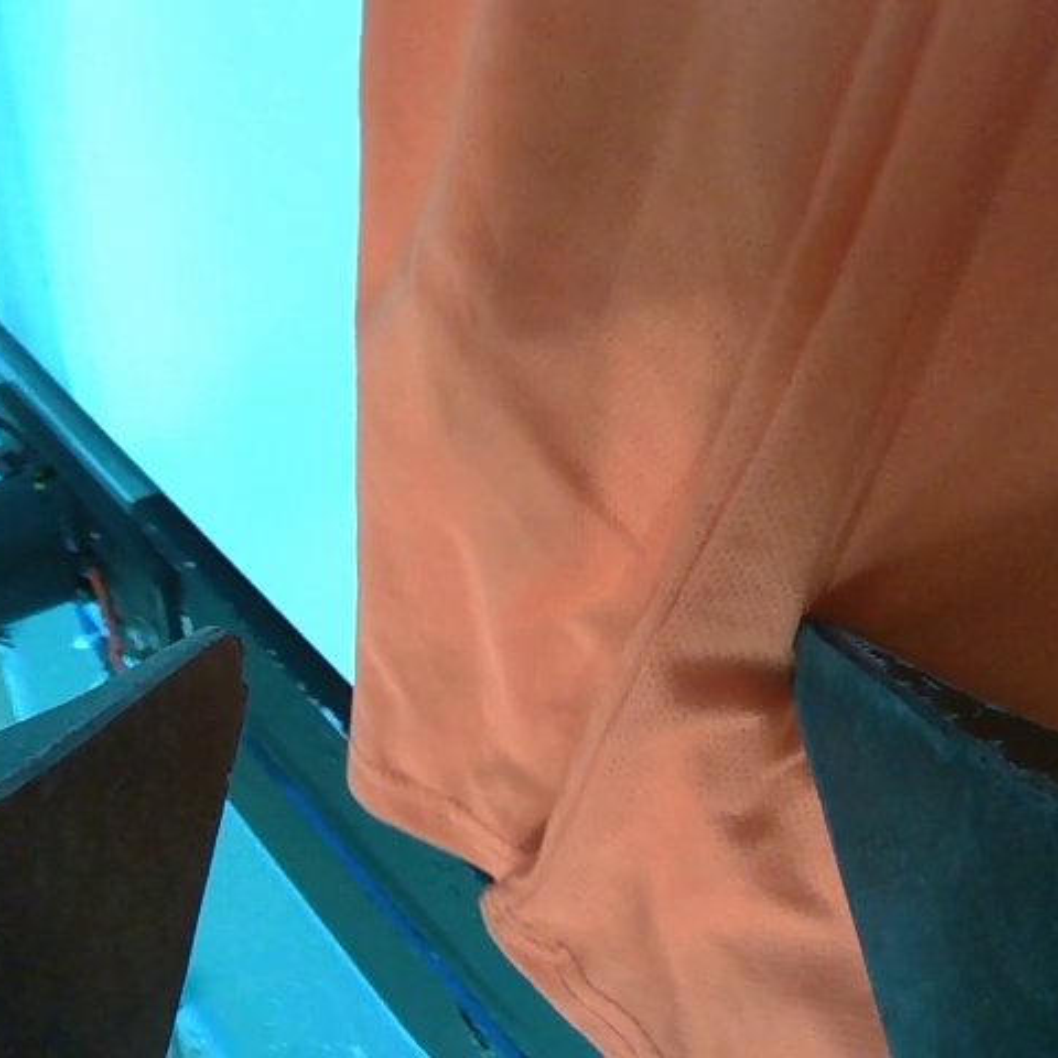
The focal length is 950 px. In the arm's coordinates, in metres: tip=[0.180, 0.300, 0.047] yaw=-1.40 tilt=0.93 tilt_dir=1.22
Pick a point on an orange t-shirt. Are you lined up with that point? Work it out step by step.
Orange t-shirt: pixel (909, 307)
Going straight down, the gripper lands at: (629, 590)
Offset right in the picture ≈ 0.038 m
Offset up in the picture ≈ 0.055 m
Picture right, in the arm's axes = (cos(yaw), sin(yaw)) = (cos(-1.40), sin(-1.40)) = (0.170, -0.985)
Picture up, in the arm's axes = (-sin(yaw), cos(yaw)) = (0.985, 0.170)
Move = offset right · picture right + offset up · picture up = 0.038 · (0.170, -0.985) + 0.055 · (0.985, 0.170) = (0.061, -0.028) m
Target = tip + move = (0.180, 0.300) + (0.061, -0.028) = (0.241, 0.272) m
Length of the move = √(0.061² + (-0.028)²) = 0.067 m
Lined up (within 0.02 m)? 0.067 ≥ 0.02, so no
